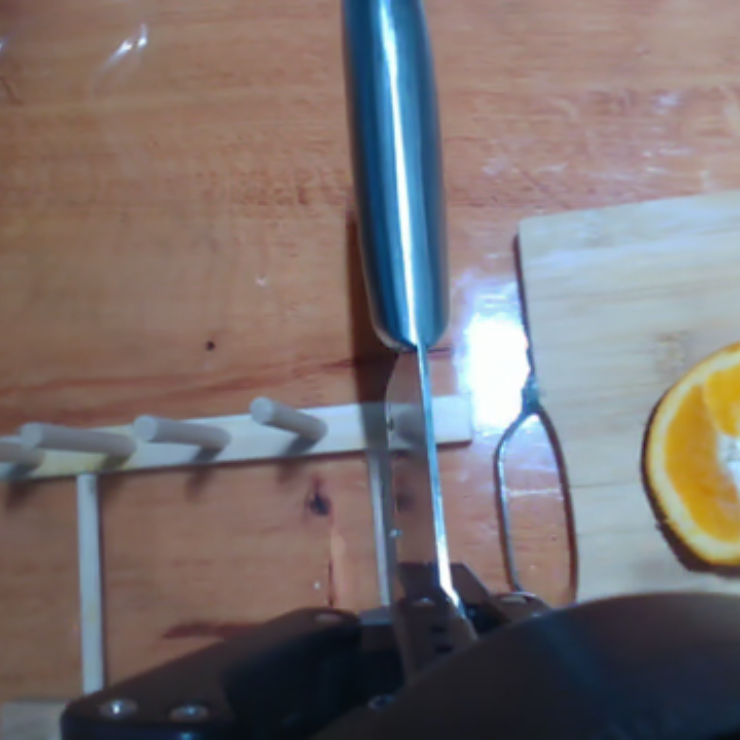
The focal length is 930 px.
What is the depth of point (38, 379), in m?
0.439
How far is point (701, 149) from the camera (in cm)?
39.1
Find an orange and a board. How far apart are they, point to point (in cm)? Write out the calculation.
Orange: pixel (726, 442), depth ~ 32.7 cm
Board: pixel (667, 278), depth ~ 37.0 cm
Offset in the image plane ~ 6.2 cm
Depth offset = 37.0 - 32.7 = 4.3 cm
Straight-line distance = sqrt(offset in the image plane**2 + depth offset**2) = sqrt(6.2**2 + 4.3**2) = 7.5 cm
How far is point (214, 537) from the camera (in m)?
0.410
